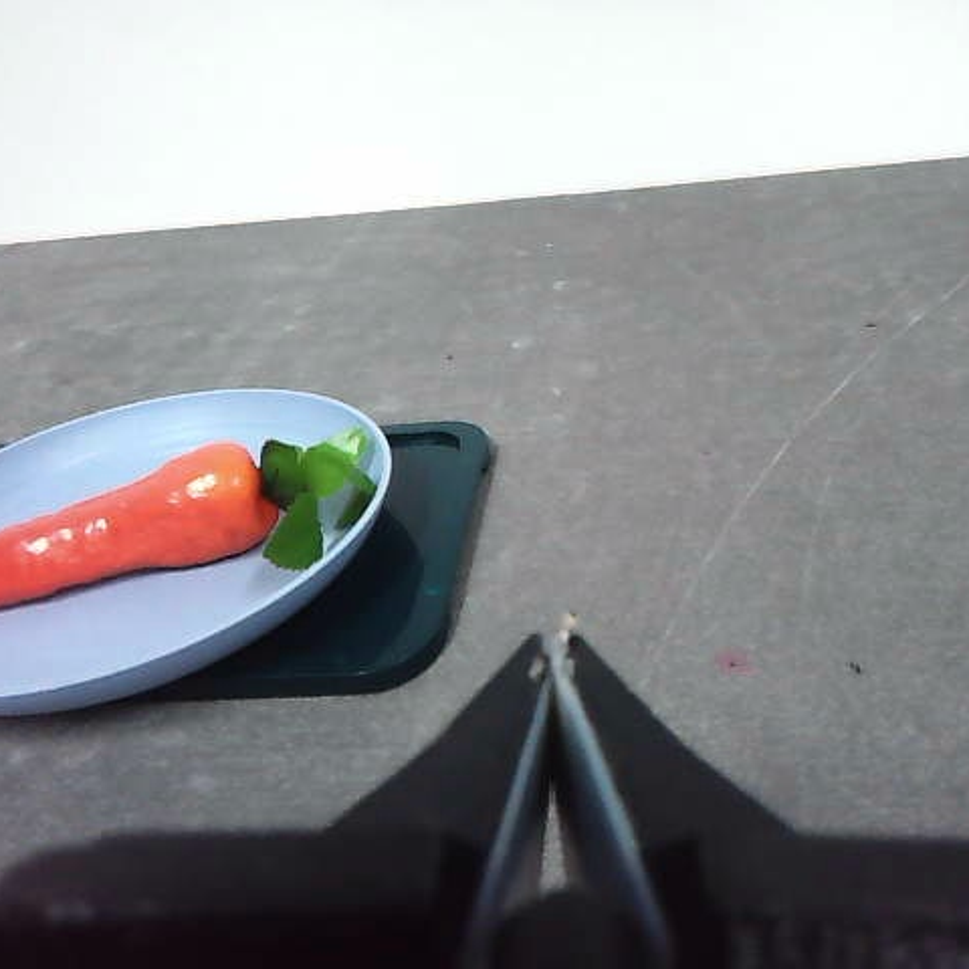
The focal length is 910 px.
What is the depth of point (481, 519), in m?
0.371
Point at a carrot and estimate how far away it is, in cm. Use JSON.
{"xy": [198, 509], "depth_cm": 32.9}
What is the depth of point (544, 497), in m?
0.380
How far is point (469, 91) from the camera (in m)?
0.698
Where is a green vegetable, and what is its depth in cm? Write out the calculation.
Location: (301, 475)
Endpoints: (272, 499), (373, 496)
Apparent size = sqrt((373 - 272)^2 + (499 - 496)^2) = 101 px
Actual size ≈ 3.7 cm
Depth = focal length * actual size / apparent size = 910 * 3.7 / 101 = 33.3 cm
